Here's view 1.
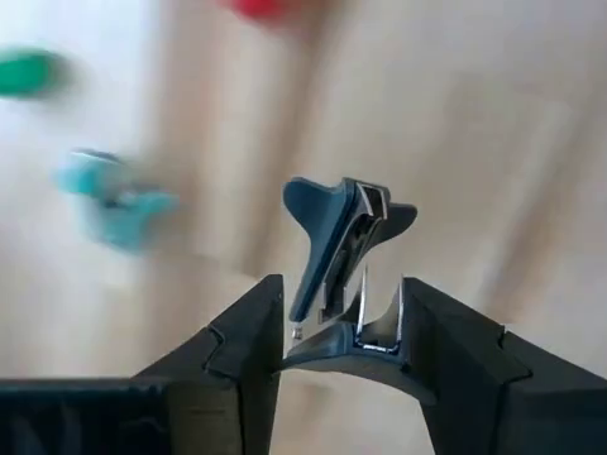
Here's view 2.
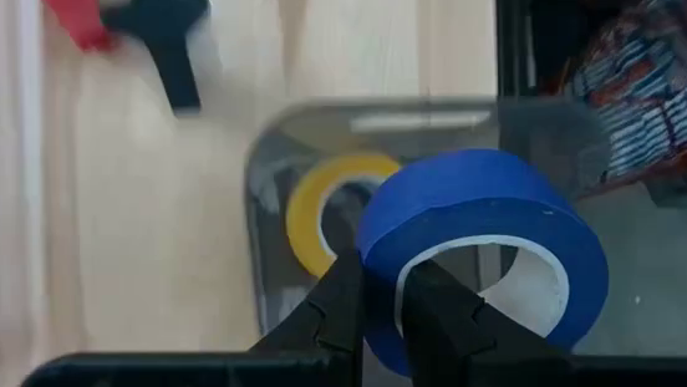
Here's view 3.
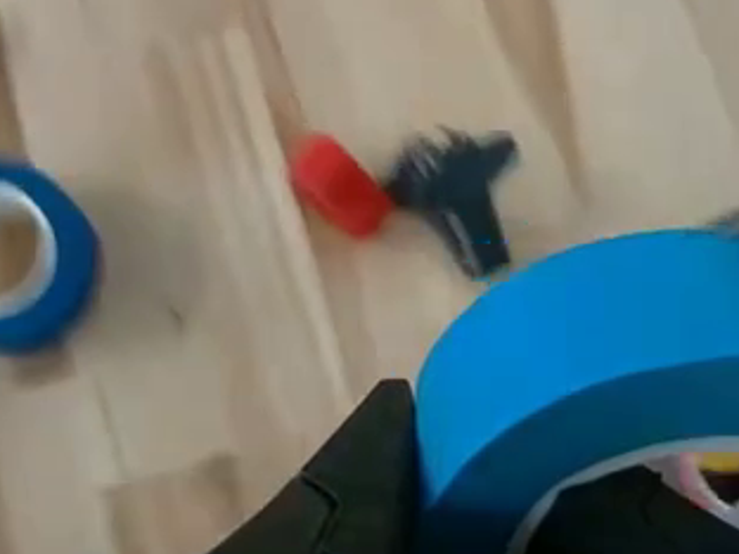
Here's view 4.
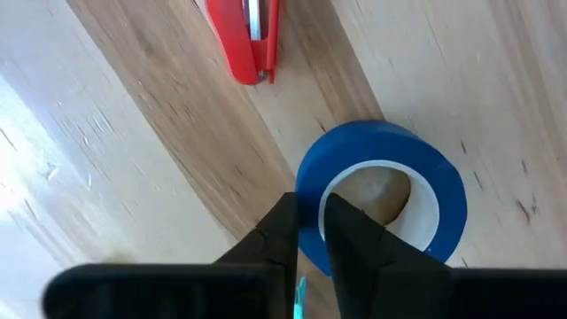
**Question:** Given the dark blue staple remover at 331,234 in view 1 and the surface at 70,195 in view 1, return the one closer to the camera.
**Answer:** The dark blue staple remover at 331,234 in view 1.

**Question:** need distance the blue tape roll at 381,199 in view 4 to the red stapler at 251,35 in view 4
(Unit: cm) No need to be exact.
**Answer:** About 9 cm.

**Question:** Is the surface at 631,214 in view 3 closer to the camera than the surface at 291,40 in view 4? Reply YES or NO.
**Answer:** NO.

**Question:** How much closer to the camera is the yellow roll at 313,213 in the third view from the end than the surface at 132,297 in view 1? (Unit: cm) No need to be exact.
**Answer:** 5 cm.

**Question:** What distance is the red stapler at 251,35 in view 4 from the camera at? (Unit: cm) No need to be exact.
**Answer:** About 10 cm.

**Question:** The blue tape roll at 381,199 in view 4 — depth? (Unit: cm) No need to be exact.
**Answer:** About 13 cm.

